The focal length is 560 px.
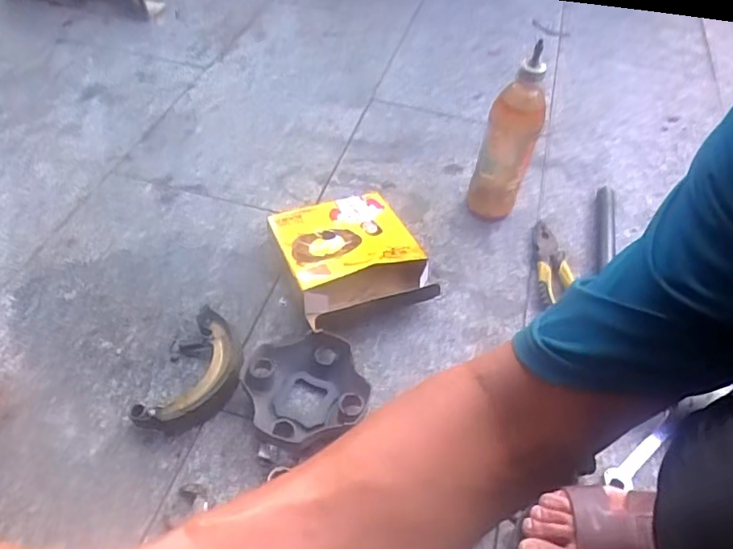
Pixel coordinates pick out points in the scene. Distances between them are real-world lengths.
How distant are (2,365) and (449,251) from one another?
1.719 feet

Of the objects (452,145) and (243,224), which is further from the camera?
(452,145)

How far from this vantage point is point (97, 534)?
0.490 m

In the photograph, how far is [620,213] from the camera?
775mm

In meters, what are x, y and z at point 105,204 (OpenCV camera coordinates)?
(-0.353, -0.096, 0.754)

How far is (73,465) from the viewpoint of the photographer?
0.527 metres

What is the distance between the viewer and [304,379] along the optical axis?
589mm

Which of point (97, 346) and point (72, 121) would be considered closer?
point (97, 346)

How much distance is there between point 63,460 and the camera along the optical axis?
0.529 meters

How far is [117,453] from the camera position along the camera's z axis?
1.751 feet

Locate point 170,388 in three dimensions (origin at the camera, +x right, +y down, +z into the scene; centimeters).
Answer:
(-20.7, 12.0, 58.7)

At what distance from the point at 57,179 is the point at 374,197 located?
45.0cm

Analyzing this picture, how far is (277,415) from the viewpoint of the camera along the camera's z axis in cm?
55.5

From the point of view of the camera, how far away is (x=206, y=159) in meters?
0.795

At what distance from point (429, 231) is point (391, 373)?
0.212 meters

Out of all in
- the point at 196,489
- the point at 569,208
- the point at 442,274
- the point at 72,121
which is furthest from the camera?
the point at 72,121

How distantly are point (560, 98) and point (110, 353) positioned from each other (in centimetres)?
73.9

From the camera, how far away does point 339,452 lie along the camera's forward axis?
0.288 m

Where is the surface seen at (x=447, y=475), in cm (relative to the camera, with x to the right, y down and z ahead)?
(4.0, 10.0, 27.6)

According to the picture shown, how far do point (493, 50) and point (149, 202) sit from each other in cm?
64.6

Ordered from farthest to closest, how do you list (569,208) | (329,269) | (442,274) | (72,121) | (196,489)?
(72,121) → (569,208) → (442,274) → (329,269) → (196,489)

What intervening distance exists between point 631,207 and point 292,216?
0.472 meters

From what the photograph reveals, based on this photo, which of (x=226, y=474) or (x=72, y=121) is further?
(x=72, y=121)
